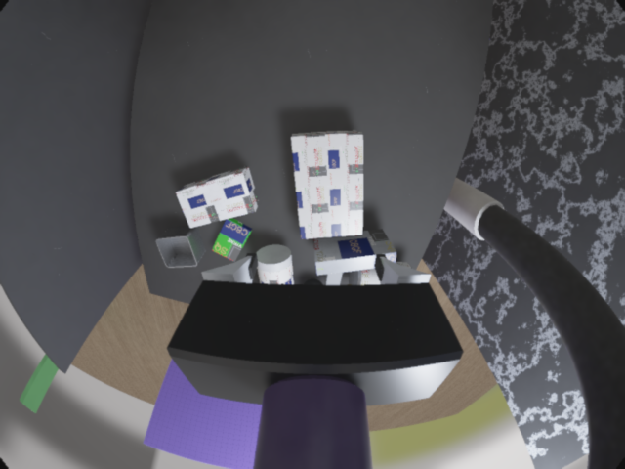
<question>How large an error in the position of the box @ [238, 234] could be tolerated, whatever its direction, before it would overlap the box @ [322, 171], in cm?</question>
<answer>8.6 cm</answer>
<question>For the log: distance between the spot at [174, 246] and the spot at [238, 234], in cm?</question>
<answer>15.0 cm</answer>
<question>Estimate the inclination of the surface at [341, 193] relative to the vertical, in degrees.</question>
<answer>90 deg</answer>
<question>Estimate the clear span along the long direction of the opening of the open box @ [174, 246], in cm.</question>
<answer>6.9 cm</answer>
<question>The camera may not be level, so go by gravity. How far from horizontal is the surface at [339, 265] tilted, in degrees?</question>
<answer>1 deg</answer>
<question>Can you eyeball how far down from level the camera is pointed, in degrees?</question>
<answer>62 deg</answer>
